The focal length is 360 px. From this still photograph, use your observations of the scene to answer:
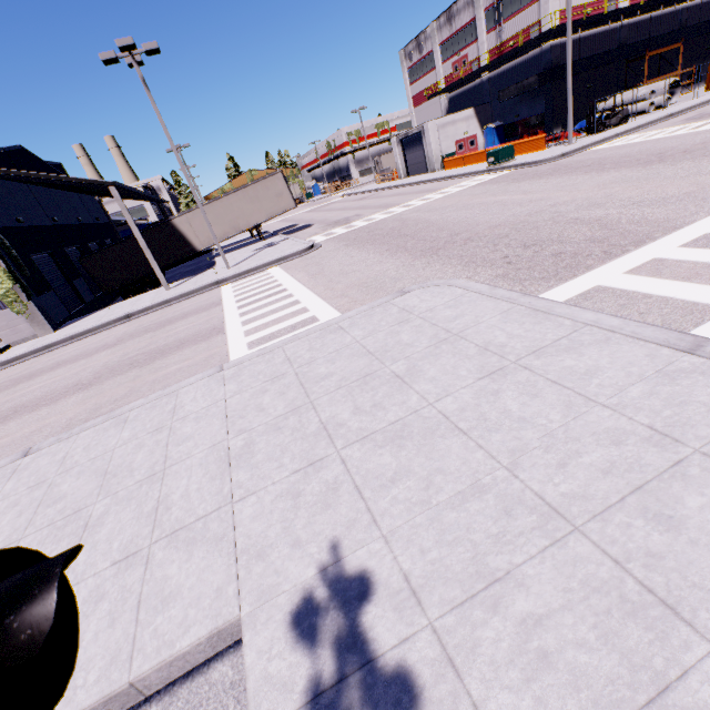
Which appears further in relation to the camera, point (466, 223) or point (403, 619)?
point (466, 223)

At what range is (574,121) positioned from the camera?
34188 millimetres

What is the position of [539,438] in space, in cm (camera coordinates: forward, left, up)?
(339, -176, -80)

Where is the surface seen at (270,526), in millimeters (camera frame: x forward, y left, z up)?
(3402, 813, -1643)

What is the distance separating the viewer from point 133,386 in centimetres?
855

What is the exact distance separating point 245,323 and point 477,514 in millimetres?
8996

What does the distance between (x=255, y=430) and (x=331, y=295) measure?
6266mm

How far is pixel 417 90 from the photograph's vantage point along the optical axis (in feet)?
161

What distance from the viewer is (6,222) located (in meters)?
18.2

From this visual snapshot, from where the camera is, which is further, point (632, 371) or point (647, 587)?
point (632, 371)

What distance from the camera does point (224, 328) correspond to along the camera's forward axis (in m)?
10.6

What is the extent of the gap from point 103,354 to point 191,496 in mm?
10599

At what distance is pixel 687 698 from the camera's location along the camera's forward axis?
175 cm

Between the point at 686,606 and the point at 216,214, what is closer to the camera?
the point at 686,606

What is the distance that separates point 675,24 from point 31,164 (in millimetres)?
57396

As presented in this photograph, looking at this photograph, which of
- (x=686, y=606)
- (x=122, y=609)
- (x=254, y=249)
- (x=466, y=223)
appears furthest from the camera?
(x=254, y=249)

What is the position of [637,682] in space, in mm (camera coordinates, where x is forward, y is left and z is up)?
(1842, -1465, -1701)

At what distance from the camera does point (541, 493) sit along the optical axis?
290 centimetres

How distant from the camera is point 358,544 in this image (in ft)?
9.76

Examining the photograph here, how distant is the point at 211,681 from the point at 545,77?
43326mm

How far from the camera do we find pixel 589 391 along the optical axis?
3.74 m

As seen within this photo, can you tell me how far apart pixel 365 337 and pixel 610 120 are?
32.6 metres

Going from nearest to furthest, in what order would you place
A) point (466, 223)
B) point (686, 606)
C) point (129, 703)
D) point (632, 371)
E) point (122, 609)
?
point (686, 606)
point (129, 703)
point (122, 609)
point (632, 371)
point (466, 223)
